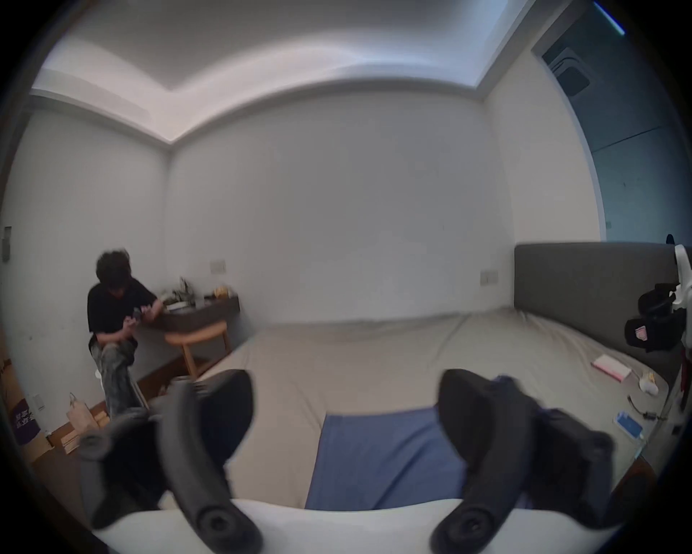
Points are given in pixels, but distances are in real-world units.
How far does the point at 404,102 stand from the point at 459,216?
105.4 cm

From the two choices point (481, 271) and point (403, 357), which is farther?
point (481, 271)

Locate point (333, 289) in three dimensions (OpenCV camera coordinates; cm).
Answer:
(-9.0, 8.0, 146.2)

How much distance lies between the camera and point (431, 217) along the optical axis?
1340 millimetres

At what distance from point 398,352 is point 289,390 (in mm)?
544

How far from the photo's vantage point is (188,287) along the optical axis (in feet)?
4.781

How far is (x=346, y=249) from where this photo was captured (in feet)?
4.664

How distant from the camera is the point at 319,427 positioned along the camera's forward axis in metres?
0.499

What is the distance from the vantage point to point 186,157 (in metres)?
1.456

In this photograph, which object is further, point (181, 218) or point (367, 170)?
point (181, 218)

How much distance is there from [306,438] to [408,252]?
1.248 m

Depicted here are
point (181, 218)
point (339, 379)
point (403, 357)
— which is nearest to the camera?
point (339, 379)

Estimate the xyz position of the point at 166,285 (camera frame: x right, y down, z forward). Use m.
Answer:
(-1.914, 0.077, 1.636)

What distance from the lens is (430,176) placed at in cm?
130.4

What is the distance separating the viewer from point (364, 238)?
4.601 ft

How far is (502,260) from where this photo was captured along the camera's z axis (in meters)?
1.311

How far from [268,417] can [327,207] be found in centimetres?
129.6

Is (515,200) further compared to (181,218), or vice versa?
(181,218)

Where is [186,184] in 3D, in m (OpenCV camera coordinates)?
(-1.589, -0.924, 1.489)

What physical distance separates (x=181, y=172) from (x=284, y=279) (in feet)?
5.442

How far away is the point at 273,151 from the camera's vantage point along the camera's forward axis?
4.544ft

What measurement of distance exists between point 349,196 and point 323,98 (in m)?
0.970

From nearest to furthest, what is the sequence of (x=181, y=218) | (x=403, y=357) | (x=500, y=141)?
(x=403, y=357)
(x=500, y=141)
(x=181, y=218)
